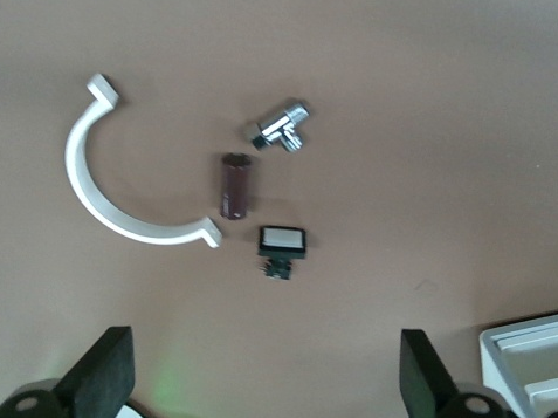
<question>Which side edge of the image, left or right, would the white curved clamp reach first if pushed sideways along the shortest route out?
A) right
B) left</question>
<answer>B</answer>
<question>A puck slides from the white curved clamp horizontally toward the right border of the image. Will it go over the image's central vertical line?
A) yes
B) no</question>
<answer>A</answer>
